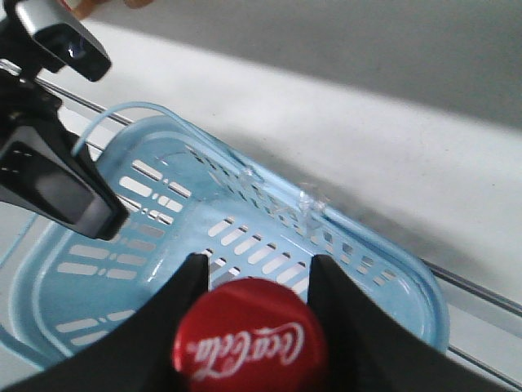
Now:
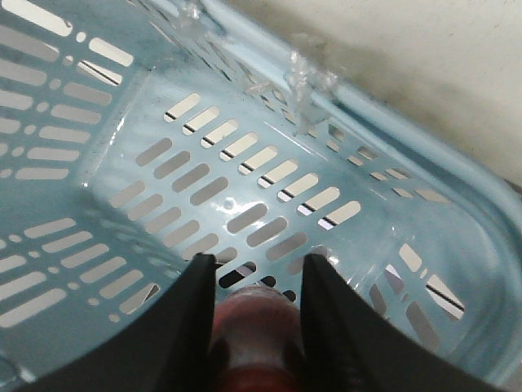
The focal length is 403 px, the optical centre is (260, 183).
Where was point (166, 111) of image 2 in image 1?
[210, 228]
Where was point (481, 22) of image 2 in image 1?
[414, 172]
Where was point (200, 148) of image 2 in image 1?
[233, 254]
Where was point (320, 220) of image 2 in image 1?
hidden
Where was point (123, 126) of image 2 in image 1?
[178, 240]
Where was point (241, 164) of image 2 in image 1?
[262, 267]
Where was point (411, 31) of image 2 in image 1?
[372, 177]
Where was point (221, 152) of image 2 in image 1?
[248, 258]
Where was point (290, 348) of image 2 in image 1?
moved
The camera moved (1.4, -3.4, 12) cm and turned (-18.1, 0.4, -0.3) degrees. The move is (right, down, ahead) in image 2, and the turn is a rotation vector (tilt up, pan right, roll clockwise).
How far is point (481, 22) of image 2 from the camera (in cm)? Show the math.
Same point in image 1: (414, 172)
Lens distortion: small
Without the rotation = (414, 172) rotated by (18.1, -0.4, 0.3) degrees = (420, 40)
Shift in x = 420 − 481 = -61 px
Pixels from centre = 420 − 260 = 160 px
Depth = (focal length × move right − pixels from centre × move ahead) ÷ shift = (403 × 1.4 − 160 × 12) ÷ (-61) = (564.2 − 1920) ÷ (-61) = -1355.8 ÷ (-61) = 22.2 cm
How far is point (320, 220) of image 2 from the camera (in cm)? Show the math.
Same point in image 1: hidden, so can't triangulate
Depth ≈ 30.9 cm
